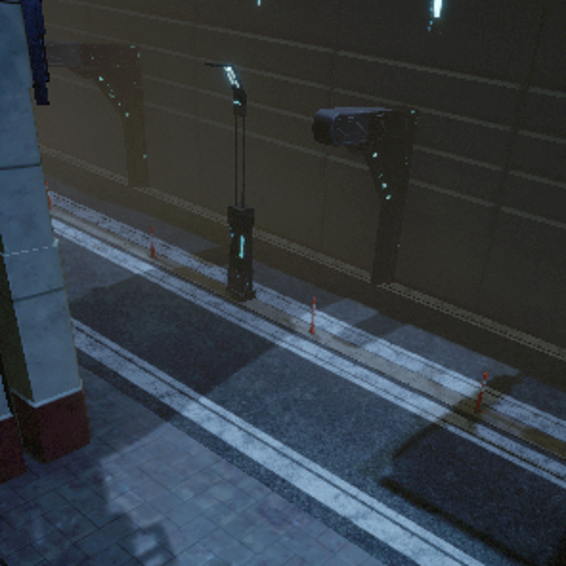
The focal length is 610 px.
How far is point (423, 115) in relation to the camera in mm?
17314

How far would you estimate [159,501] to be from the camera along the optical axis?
975cm

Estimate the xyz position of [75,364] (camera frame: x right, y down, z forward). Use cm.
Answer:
(-329, 140, 1038)

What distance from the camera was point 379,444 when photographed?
11366 mm

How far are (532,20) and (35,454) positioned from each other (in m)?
14.1

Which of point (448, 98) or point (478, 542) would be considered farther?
point (448, 98)

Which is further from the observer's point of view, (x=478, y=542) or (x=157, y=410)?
(x=157, y=410)

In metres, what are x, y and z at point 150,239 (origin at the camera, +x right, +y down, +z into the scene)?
(-4.12, -1.16, 21.16)

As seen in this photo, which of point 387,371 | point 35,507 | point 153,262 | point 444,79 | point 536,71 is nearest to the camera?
point 35,507

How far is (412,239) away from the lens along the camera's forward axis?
1864 cm

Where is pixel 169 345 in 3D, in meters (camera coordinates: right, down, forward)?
(-2.56, 1.54, 14.68)

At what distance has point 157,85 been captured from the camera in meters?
24.9

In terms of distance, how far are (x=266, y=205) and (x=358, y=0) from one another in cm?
707

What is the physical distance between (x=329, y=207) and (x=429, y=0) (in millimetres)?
6408

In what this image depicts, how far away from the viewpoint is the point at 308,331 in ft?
51.3

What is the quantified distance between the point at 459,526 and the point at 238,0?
702 inches

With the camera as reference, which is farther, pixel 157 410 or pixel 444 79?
pixel 444 79

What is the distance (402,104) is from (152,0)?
11014 mm

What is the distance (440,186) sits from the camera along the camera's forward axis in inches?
692

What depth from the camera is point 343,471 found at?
1058 cm

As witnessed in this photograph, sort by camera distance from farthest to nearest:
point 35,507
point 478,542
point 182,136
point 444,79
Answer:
point 182,136, point 444,79, point 35,507, point 478,542

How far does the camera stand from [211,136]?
23.5 metres

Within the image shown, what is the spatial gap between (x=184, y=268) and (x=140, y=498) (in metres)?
9.96
